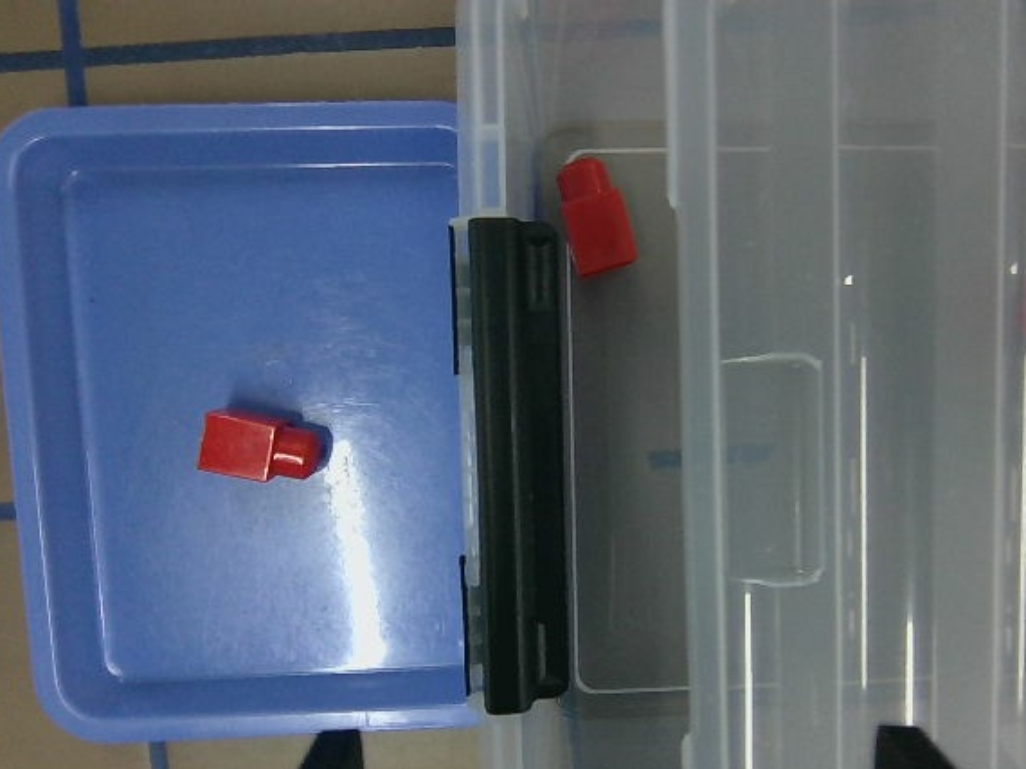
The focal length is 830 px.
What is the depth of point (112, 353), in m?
0.456
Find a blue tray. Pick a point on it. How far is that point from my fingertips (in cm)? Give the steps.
Where the fingertips would meet: at (623, 734), depth ≈ 16.0 cm
Blue tray: at (197, 260), depth ≈ 45.3 cm
Ahead = object depth − fingertip depth = 45.3 − 16.0 = 29.3 cm
Right of the fingertips ≈ -21.0 cm
Down from the fingertips ≈ -15.2 cm
Distance = √(ahead² + right² + down²) = √(29.3² + (-21.0)² + (-15.2)²) = 39.1 cm
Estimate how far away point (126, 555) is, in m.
0.468
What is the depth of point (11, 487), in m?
0.462
